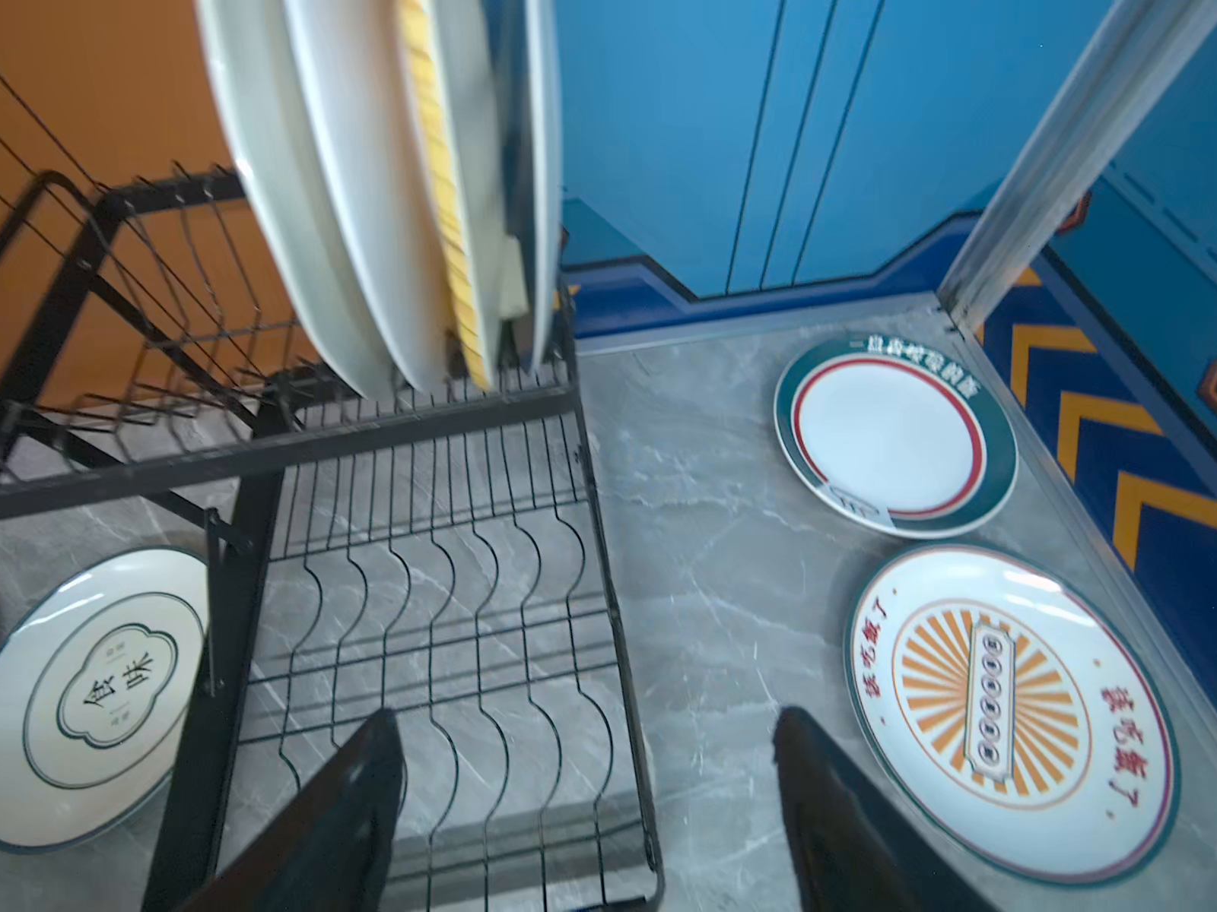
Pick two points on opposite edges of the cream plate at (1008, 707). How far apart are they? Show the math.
Physical size ≈ 18.8 cm
Opposite edges: (917, 803), (1109, 627)
Apparent size = √((1109 − 917)² + (803 − 627)²) = 260 px
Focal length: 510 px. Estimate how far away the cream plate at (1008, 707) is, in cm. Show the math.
Distance from the camera = focal length × physical size / apparent size = 510 × 18.8 / 260 = 36.9 cm
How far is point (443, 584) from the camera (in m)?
0.43
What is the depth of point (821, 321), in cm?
56.0
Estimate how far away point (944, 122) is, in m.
0.44
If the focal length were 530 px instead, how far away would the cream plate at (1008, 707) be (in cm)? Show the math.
Distance from the camera = focal length × physical size / apparent size = 530 × 18.8 / 260 = 38.3 cm
